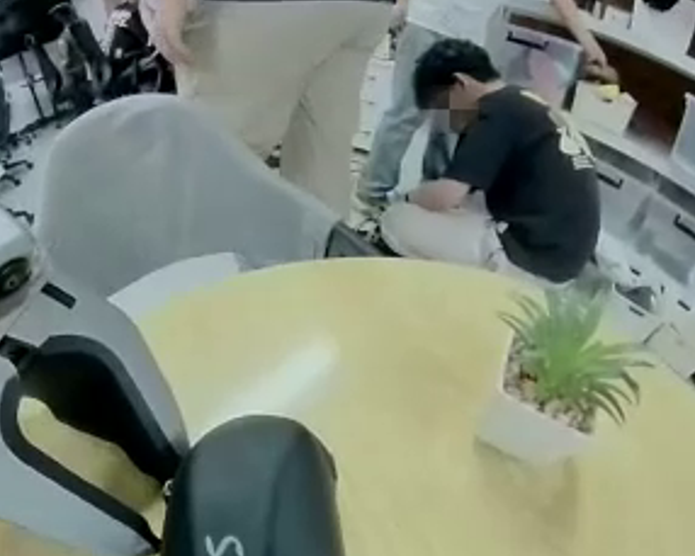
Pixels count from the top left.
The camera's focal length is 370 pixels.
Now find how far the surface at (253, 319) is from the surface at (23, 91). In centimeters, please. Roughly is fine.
520 cm.
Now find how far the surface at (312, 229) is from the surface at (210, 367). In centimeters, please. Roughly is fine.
38 cm.
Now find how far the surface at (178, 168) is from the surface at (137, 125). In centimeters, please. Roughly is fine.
9 cm.
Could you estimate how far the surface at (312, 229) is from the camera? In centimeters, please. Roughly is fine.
57 cm.
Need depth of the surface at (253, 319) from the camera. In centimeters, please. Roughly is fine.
25 cm.
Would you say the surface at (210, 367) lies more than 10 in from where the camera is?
No.
